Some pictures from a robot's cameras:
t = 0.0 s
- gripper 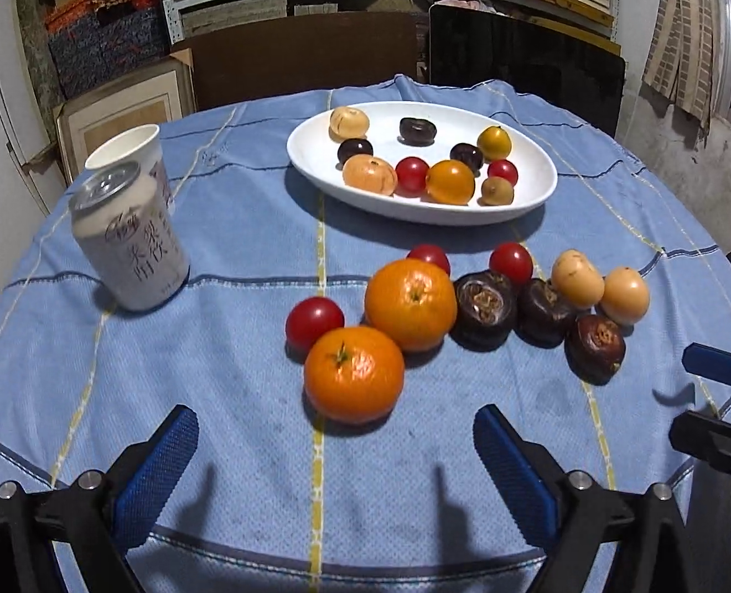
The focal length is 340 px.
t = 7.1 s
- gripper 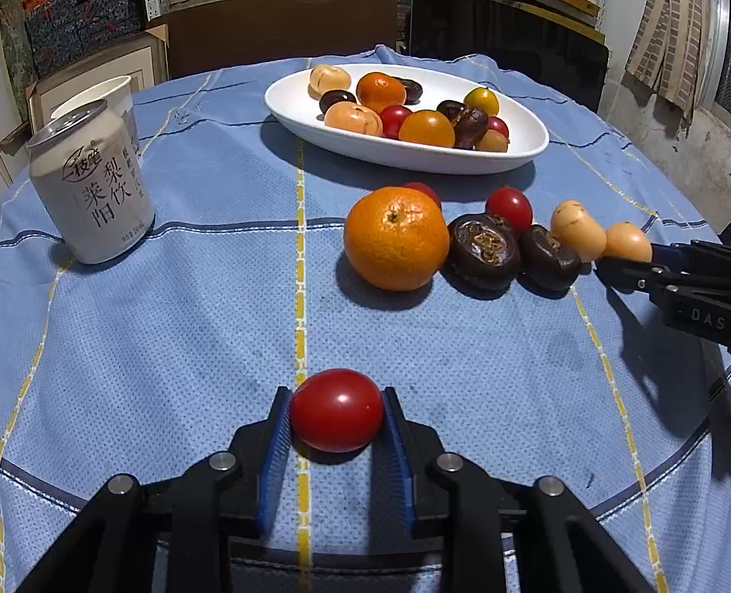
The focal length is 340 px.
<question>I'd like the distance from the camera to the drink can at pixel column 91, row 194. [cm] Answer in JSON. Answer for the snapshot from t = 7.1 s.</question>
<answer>{"estimate_cm": 12.9}</answer>
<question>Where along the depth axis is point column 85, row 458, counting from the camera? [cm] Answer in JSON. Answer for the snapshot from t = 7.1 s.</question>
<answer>{"estimate_cm": 9.4}</answer>
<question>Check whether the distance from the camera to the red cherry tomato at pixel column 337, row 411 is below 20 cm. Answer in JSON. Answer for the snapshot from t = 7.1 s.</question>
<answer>{"estimate": true}</answer>
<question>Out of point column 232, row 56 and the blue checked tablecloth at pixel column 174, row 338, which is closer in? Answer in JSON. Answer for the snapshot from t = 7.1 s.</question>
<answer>{"estimate": "blue checked tablecloth at pixel column 174, row 338"}</answer>
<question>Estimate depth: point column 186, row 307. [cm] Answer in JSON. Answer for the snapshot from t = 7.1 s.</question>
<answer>{"estimate_cm": 14.8}</answer>
